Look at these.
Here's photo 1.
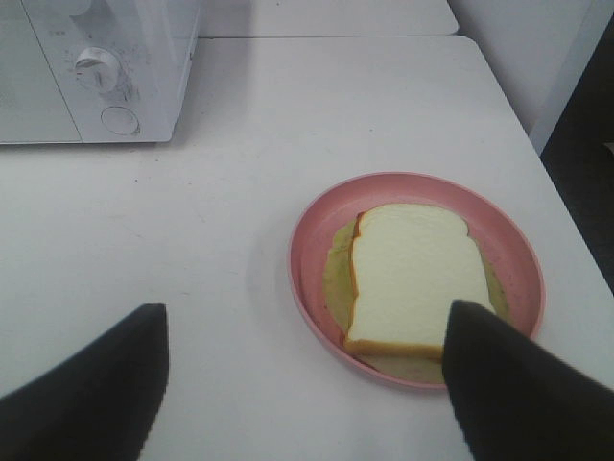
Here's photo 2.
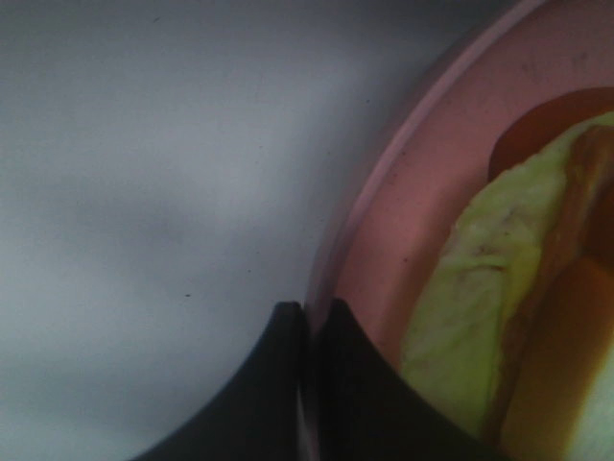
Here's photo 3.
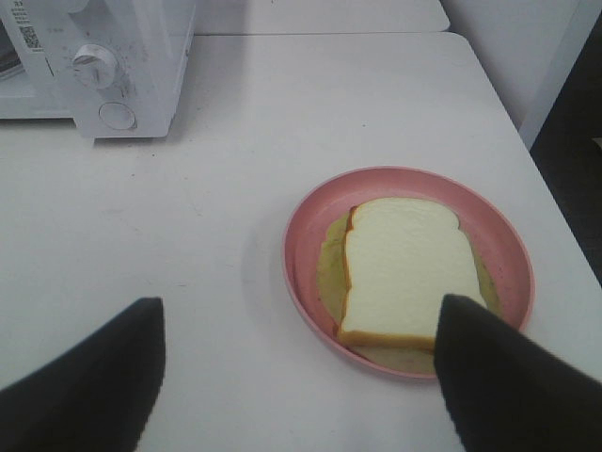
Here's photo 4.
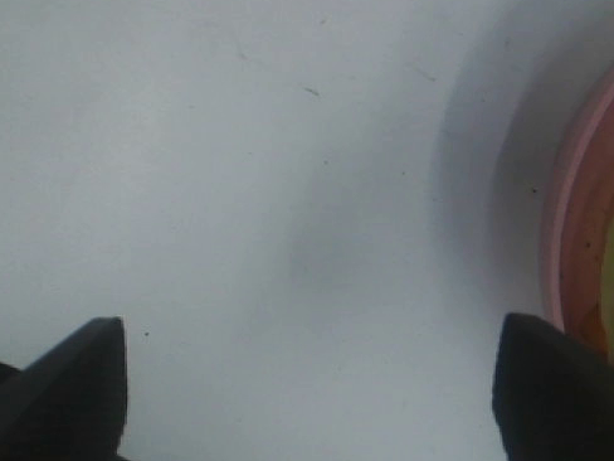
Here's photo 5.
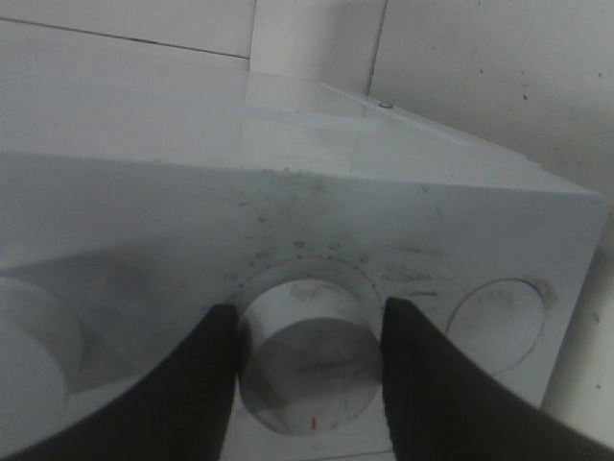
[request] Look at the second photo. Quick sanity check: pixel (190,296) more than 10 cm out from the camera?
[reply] Yes
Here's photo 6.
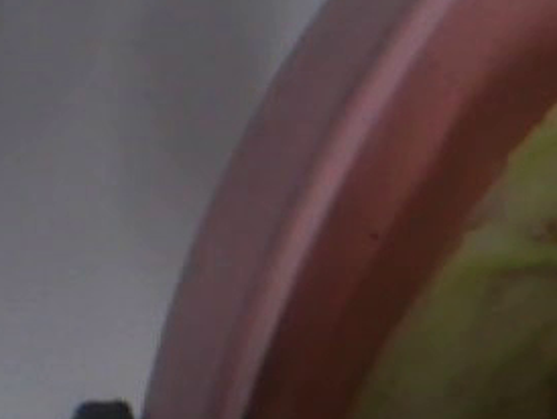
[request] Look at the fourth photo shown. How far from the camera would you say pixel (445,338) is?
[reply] 24.7 cm
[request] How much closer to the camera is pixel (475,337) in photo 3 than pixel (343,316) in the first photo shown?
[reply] 26.9 cm
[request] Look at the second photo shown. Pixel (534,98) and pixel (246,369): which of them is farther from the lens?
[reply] Pixel (534,98)
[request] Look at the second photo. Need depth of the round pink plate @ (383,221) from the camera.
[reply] 12.4 cm
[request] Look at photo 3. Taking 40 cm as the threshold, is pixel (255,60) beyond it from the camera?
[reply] Yes
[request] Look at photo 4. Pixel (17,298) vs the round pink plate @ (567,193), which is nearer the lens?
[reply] The round pink plate @ (567,193)
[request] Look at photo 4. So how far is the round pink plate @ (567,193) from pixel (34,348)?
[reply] 20.4 cm
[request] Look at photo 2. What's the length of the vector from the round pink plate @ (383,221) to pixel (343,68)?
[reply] 10.4 cm
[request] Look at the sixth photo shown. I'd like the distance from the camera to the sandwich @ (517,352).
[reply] 12.0 cm
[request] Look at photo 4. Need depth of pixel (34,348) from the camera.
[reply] 24.8 cm
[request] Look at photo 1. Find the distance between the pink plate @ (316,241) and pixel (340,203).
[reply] 4.7 cm
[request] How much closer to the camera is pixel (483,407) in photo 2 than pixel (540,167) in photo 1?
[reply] 38.9 cm
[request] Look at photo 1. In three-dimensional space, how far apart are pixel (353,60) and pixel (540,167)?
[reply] 28.2 cm
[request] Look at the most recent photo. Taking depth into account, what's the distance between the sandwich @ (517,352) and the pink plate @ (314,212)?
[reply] 4.3 cm
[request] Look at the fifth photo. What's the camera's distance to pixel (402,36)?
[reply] 33.3 cm
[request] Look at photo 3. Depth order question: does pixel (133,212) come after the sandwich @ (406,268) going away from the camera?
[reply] Yes
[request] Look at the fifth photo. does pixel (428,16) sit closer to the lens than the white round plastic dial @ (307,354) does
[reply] No
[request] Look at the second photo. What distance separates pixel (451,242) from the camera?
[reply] 12.7 cm
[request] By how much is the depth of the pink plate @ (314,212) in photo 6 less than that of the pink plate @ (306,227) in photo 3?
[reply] 34.5 cm
